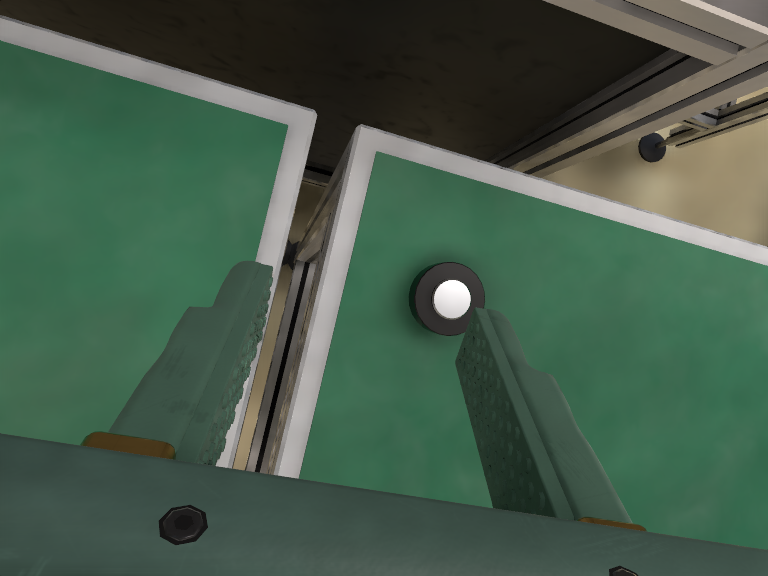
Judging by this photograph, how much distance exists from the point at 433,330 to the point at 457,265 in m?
0.034

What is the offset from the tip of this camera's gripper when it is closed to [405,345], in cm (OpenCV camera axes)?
(1.5, 2.1, 11.2)

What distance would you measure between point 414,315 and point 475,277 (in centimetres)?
3.5

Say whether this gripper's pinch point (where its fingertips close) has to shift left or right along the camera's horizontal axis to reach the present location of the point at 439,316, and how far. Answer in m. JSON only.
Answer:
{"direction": "right", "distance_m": 0.031}

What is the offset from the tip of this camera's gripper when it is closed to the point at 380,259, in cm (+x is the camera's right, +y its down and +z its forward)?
(0.3, -2.2, 10.9)

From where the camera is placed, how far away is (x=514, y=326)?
276 mm

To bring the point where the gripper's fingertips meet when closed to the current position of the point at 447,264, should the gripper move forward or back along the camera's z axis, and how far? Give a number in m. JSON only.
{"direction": "forward", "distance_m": 0.103}

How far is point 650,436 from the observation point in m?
0.292

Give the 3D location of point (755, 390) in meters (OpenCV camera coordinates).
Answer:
(0.214, 0.059, 0.305)

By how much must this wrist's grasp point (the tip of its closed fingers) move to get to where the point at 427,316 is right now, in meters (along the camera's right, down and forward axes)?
(0.025, 0.006, 0.101)

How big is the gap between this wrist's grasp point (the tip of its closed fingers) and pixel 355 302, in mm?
107

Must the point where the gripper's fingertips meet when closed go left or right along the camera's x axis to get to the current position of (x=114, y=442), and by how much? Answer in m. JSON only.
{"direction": "left", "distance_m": 0.033}

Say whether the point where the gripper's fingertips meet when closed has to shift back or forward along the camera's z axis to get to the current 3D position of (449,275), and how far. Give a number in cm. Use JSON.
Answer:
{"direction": "forward", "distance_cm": 10.3}

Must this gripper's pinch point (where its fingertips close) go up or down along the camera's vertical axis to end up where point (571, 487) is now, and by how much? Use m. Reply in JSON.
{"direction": "down", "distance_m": 0.026}

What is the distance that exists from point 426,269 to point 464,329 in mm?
35

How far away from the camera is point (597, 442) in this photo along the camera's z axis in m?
0.286

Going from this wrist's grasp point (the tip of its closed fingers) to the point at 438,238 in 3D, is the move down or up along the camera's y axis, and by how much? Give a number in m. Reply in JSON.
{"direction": "up", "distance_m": 0.033}

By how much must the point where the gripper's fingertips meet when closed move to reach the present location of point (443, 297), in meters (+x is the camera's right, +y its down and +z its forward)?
(0.033, -0.004, 0.099)

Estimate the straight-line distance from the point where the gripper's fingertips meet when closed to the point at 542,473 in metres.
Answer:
0.071

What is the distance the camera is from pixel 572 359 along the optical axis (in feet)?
0.926
